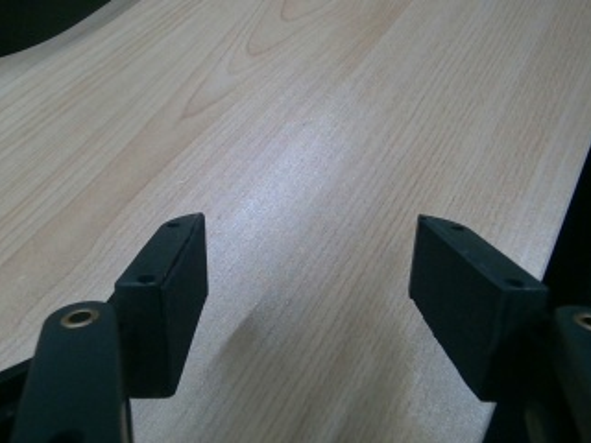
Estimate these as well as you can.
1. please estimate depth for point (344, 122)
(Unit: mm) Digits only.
158
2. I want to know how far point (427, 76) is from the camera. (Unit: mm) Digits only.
171
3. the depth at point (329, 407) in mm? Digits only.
106
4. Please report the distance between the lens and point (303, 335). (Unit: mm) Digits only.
116
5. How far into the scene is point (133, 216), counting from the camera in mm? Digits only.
137
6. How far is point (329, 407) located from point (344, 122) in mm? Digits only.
103
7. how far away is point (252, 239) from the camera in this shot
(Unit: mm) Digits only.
132
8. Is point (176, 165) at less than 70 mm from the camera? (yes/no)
no
